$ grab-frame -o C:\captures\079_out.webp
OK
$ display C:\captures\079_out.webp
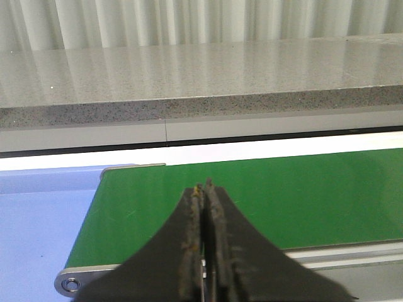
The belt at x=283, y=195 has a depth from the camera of 0.32 m.
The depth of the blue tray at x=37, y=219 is 0.40 m.
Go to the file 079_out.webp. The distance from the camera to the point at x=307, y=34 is 1.09 m.
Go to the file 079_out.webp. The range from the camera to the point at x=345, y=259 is 0.26 m.
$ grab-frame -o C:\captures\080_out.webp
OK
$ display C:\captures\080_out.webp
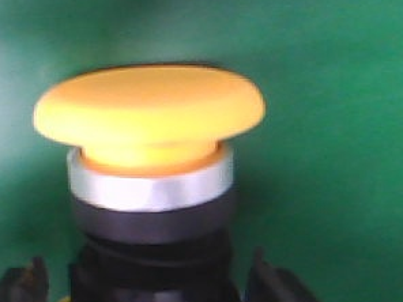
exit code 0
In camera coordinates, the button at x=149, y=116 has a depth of 0.11 m.
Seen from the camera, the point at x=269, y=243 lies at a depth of 0.15 m.
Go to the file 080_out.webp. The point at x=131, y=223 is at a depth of 0.12 m.
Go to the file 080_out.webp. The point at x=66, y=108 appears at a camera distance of 0.12 m.
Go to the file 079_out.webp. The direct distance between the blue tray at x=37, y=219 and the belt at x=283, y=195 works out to 0.31 m.
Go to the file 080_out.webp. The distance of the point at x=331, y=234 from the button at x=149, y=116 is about 0.06 m.
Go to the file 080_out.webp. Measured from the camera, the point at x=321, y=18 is 0.14 m away.
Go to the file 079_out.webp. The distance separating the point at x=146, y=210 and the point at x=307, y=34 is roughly 0.99 m.
